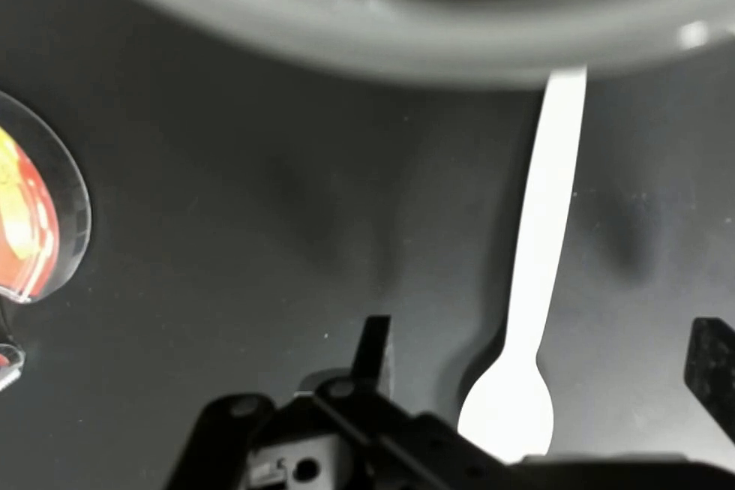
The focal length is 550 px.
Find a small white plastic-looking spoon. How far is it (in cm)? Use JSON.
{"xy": [506, 421], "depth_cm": 18.8}
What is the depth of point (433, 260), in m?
0.171
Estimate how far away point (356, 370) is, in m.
0.126
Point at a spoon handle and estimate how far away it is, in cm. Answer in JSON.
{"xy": [549, 184], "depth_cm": 16.0}
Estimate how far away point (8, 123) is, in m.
0.145
